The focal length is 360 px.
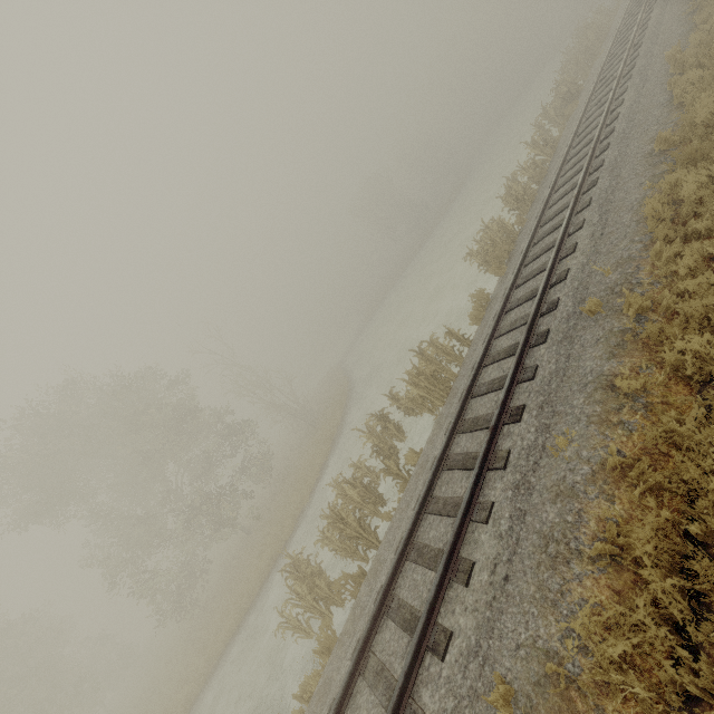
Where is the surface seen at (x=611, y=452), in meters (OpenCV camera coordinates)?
(3.57, 1.34, 5.00)

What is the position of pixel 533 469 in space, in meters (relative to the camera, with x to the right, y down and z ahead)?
(2.92, 1.85, 5.89)

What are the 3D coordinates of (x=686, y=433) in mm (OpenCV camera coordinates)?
(4044, 937, 4379)

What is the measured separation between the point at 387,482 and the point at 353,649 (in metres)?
5.96

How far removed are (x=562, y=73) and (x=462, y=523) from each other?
30.4 meters

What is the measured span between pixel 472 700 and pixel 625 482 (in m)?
3.39

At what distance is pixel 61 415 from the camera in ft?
73.0

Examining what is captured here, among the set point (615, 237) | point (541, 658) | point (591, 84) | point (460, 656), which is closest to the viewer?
point (541, 658)

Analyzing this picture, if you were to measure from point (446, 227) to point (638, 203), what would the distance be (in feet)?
114

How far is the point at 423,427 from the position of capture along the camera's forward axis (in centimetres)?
1288

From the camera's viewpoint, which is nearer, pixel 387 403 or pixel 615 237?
pixel 615 237

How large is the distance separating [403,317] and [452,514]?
24187mm

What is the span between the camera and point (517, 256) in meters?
12.5

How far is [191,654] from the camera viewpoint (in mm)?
19266

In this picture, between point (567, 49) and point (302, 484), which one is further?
point (567, 49)

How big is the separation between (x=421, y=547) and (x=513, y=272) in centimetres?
869

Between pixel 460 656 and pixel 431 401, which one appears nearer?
pixel 460 656

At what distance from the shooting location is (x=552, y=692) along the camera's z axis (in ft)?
12.6

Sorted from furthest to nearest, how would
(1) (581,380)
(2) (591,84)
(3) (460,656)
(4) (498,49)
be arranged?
(4) (498,49) > (2) (591,84) > (1) (581,380) > (3) (460,656)

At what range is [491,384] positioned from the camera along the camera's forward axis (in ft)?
27.6

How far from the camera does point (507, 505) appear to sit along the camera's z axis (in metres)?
5.78

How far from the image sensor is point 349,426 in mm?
22219

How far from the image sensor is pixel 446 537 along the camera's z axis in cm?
657
